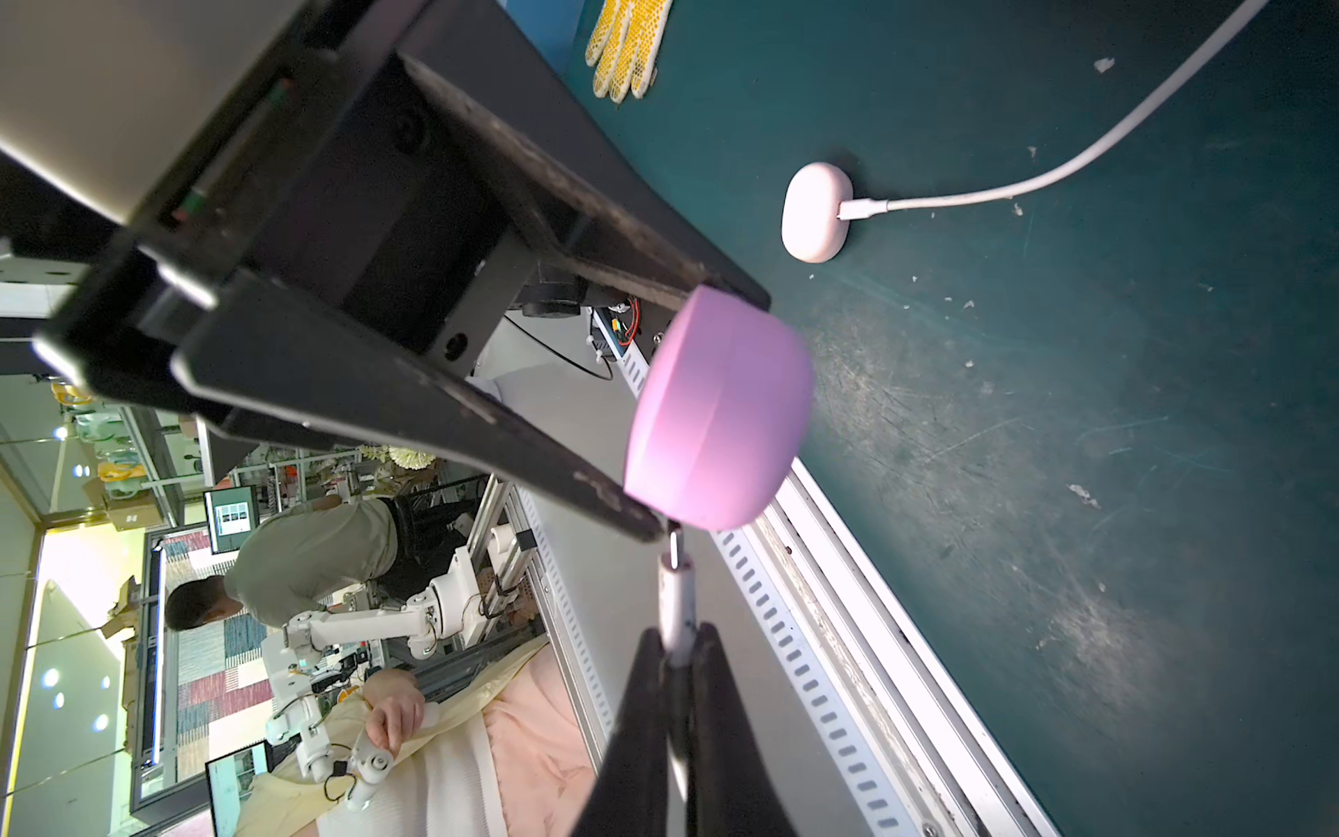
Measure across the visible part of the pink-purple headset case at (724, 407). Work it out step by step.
Real size ~ 3.5 cm
Endpoints: (677, 520), (765, 312)
Size in the image = sqrt((765 - 677)**2 + (520 - 312)**2) = 226 px
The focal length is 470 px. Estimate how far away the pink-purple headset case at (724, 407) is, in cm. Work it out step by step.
Depth = focal length * real size / size in the image = 470 * 3.5 / 226 = 7.3 cm
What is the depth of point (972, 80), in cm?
25.6
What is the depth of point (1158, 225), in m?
0.207
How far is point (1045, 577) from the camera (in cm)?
24.9
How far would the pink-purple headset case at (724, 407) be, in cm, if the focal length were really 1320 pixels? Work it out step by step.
Depth = focal length * real size / size in the image = 1320 * 3.5 / 226 = 20.4 cm
